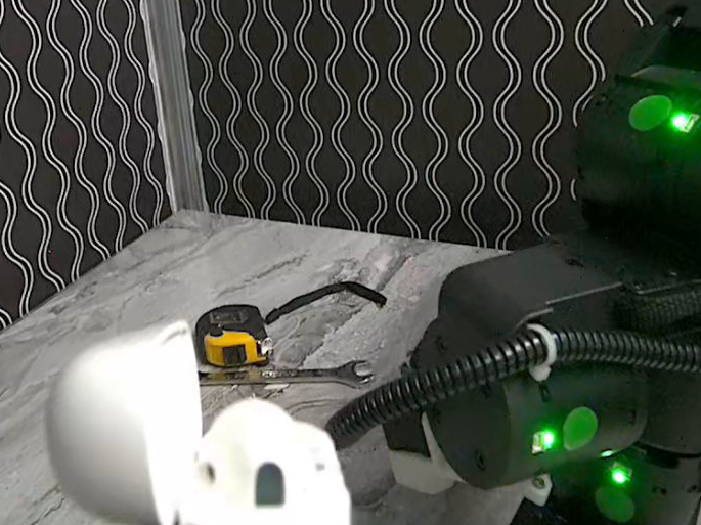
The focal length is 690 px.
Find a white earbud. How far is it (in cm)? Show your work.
Position in the image: (123, 418)
Endpoints: (46, 426), (200, 426)
Apparent size = 200 - 46 = 154 px
Actual size ≈ 1.9 cm
Distance from the camera = focal length × actual size / apparent size = 690 × 1.9 / 154 = 8.5 cm
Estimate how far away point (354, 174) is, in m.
0.905
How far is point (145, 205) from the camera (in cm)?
99.2
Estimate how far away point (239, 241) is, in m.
0.882
